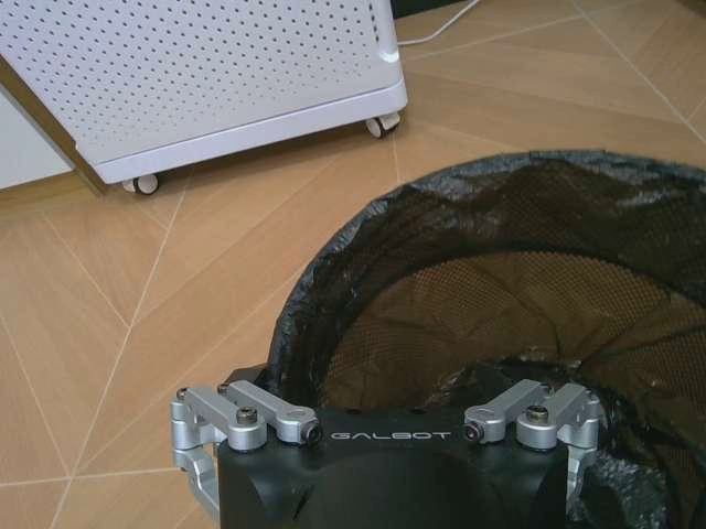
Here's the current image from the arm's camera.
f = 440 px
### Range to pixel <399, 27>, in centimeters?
103.0 centimeters, roughly.

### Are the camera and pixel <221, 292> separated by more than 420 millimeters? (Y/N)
Y

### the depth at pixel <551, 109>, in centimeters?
Maybe 69.5 centimeters.

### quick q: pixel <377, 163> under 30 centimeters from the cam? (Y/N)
N

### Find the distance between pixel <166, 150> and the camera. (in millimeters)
It's about 732 millimeters away.

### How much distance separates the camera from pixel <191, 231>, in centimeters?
72.9 centimeters.

